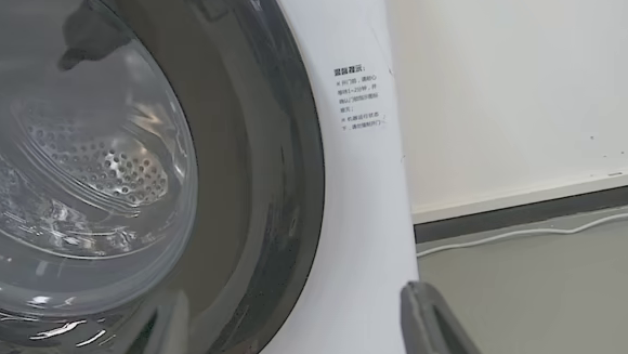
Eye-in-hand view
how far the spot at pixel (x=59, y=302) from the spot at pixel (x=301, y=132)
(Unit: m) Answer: About 0.265 m
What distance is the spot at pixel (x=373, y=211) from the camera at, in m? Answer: About 0.441 m
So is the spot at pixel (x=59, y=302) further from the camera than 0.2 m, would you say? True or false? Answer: True
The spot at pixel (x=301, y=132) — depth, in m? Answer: About 0.370 m
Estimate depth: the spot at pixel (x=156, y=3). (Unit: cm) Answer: About 32.2 cm
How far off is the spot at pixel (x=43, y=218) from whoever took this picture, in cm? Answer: About 44.0 cm
